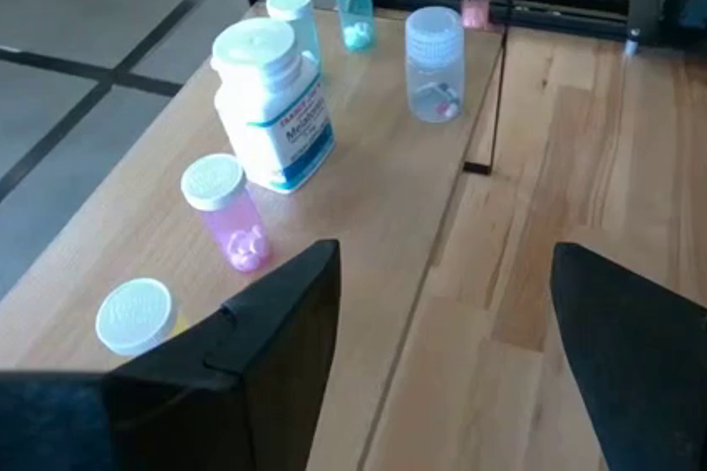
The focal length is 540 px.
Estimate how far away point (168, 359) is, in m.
0.060
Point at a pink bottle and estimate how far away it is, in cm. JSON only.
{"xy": [211, 180], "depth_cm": 22.6}
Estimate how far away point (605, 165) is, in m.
0.482
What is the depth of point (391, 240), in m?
0.271
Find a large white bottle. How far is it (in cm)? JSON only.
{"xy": [267, 99], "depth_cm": 25.1}
